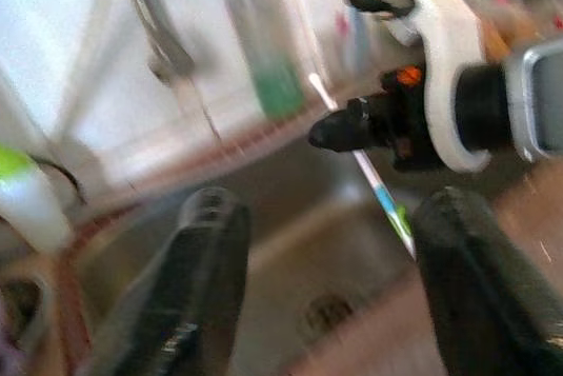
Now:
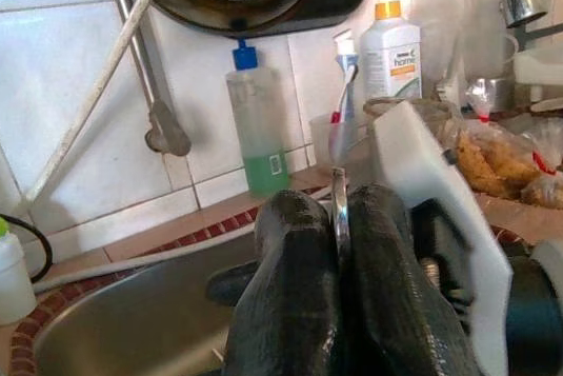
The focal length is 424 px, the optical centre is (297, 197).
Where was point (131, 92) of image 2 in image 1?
[129, 22]
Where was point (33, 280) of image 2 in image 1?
[65, 212]
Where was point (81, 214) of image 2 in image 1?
[101, 148]
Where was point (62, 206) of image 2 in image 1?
[82, 143]
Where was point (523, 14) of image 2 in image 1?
out of view
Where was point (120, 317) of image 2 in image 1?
[151, 239]
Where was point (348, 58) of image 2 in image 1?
out of view
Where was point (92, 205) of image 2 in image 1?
[110, 139]
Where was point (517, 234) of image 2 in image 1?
hidden
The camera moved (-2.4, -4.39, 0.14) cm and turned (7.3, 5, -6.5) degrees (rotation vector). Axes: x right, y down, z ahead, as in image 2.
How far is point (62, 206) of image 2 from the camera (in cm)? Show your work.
Match in image 1: (82, 143)
Lens distortion: small
With the camera's turn undone = (82, 143) rotated by (-7.3, -5, 6.5) degrees = (41, 169)
Disparity in y = 169 − 206 = -37 px
Pixels from centre = 169 − 197 = -28 px
Depth = (focal length × move down − pixels from centre × move ahead) / disparity = (424 × (-4.39) − (-28) × 0.14) / (-37) = (-1861.36 − (-3.92)) / (-37) = -1857.44 / (-37) = 50.2 cm
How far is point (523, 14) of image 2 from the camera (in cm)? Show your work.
Match in image 1: out of view, so can't triangulate
Estimated depth ≈ 55.4 cm
